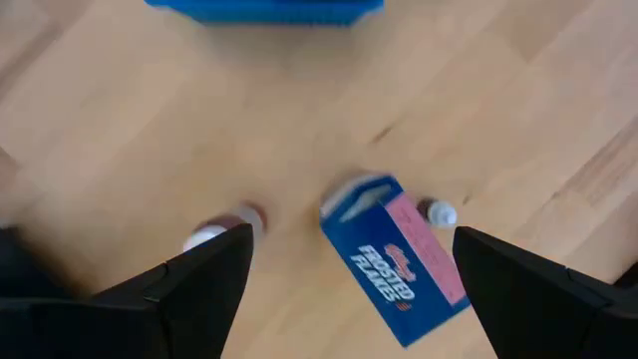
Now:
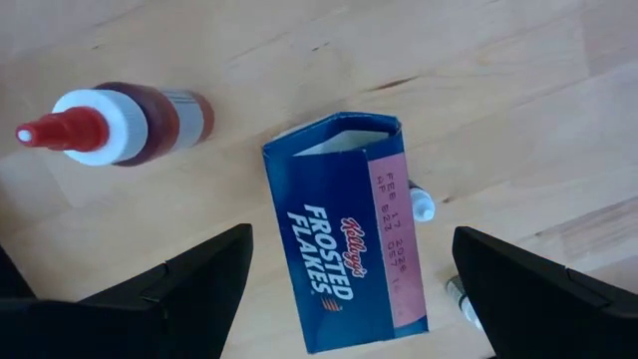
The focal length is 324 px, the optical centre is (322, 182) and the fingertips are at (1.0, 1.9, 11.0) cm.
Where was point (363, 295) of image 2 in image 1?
[420, 291]
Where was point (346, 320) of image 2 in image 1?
[418, 313]
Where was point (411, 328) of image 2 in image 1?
[463, 302]
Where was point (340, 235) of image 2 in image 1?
[388, 257]
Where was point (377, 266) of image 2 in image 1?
[420, 268]
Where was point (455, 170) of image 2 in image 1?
[460, 175]
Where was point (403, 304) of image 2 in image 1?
[449, 288]
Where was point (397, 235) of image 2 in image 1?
[423, 244]
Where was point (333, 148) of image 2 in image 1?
[361, 207]
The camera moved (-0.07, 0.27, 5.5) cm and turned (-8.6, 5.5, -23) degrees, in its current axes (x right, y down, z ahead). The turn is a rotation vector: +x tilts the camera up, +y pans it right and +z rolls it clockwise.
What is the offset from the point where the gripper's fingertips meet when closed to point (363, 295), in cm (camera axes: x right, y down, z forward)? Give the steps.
Same point in image 1: (420, 291)
Lens distortion: small
With the camera's turn undone = (420, 291) rotated by (8.6, -5.5, 23) degrees = (347, 260)
Shift in y = 260 − 295 = -35 px
Pixels from centre = 260 − 182 = 78 px
Depth = (focal length × move down − pixels from centre × move ahead) ÷ shift = (324 × 0.27 − 78 × 5.5) ÷ (-35) = (87.48 − 429) ÷ (-35) = -341.52 ÷ (-35) = 9.8 cm
Right of the camera = (x − centre x) × depth ÷ focal length = (363 − 322) × 9.8 ÷ 324 = 1.2 cm
Down from the camera = (y − centre y) × depth ÷ focal length = (295 − 182) × 9.8 ÷ 324 = 3.4 cm
From the fingertips = (right, down, depth) − fingertips = (1.2, 3.4, 9.8) − (1.0, 1.9, 11.0) = (0.2, 1.5, -1.2) cm
Between the fingers? maybe
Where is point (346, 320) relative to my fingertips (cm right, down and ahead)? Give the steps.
Same point in image 1: (418, 313)
Lens distortion: small
With the camera's turn undone = (418, 313) rotated by (8.6, -5.5, 23) degrees = (337, 278)
Shift in y = 278 − 320 = -42 px
Pixels from centre = 278 − 182 = 96 px
Depth = (focal length × move down − pixels from centre × move ahead) ÷ shift = (324 × 0.27 − 96 × 5.5) ÷ (-42) = (87.48 − 528) ÷ (-42) = -440.52 ÷ (-42) = 10.5 cm
Right of the camera = (x − centre x) × depth ÷ focal length = (346 − 322) × 10.5 ÷ 324 = 0.8 cm
Down from the camera = (y − centre y) × depth ÷ focal length = (320 − 182) × 10.5 ÷ 324 = 4.5 cm
From the fingertips = (right, down, depth) − fingertips = (0.8, 4.5, 10.5) − (1.0, 1.9, 11.0) = (-0.2, 2.6, -0.5) cm
Between the fingers? no
